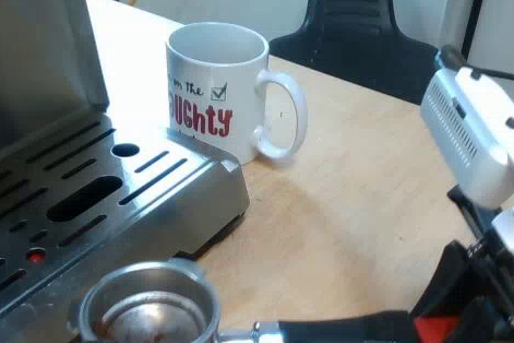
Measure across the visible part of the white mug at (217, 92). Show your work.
Physical size ≈ 10.7 cm
Edge pixels: (168, 95), (300, 89)
Size in the image = sqrt((300 - 168)^2 + (95 - 89)^2) = 132 px
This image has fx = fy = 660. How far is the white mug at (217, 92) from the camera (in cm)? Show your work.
Distance from the camera = focal length * physical size / size in the image = 660 * 10.7 / 132 = 53.5 cm
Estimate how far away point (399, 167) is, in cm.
58.7
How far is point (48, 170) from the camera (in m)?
0.433
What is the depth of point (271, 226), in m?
0.502
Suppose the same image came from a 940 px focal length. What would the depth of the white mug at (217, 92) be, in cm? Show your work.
Distance from the camera = focal length * physical size / size in the image = 940 * 10.7 / 132 = 76.2 cm
